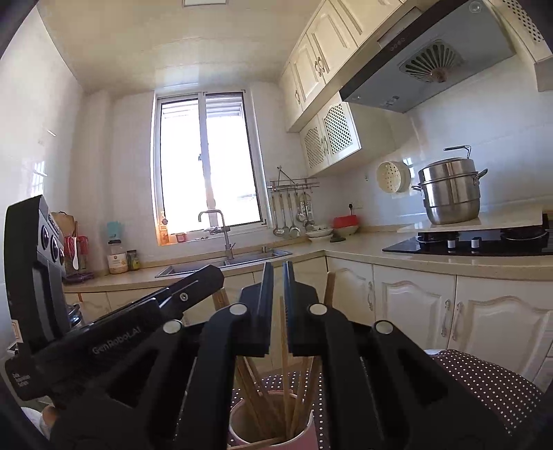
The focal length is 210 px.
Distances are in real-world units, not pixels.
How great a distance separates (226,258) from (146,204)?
0.775 metres

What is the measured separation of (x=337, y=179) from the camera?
1.935m

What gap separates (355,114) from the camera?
116.5 cm

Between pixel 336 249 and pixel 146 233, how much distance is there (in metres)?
1.379

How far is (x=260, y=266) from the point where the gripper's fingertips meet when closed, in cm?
100.9

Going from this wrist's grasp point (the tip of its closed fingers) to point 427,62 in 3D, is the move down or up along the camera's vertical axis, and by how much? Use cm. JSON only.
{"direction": "up", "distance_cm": 69.1}

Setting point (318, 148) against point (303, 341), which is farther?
point (318, 148)

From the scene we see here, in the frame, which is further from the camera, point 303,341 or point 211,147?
point 211,147

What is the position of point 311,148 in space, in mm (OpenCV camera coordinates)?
(281, -543, 1721)

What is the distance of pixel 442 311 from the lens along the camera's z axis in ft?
1.566

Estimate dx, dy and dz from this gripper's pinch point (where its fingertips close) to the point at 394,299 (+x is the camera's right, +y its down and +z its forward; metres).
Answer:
(0.463, 0.309, 0.579)

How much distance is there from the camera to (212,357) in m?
0.052

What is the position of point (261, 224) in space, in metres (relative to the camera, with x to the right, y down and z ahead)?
(-0.142, 0.098, 1.797)

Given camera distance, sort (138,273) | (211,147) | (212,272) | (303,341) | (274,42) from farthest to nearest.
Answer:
(211,147) → (274,42) → (138,273) → (212,272) → (303,341)

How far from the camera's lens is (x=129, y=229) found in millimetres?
1371

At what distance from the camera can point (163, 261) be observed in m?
1.442

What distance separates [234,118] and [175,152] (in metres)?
0.641

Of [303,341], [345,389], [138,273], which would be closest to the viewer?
[345,389]

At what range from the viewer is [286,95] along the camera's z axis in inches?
67.72

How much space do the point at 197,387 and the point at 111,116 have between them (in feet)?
7.180

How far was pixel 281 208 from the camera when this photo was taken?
70.09 inches

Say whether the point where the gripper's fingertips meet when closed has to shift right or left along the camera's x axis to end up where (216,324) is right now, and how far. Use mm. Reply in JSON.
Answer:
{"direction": "left", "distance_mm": 24}

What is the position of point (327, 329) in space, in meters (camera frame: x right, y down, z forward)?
(0.017, 0.041, 0.066)

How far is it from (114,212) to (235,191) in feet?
3.459

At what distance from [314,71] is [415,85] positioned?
28.00 inches

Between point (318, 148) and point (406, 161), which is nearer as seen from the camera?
point (406, 161)

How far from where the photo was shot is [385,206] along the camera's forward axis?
57.02 inches
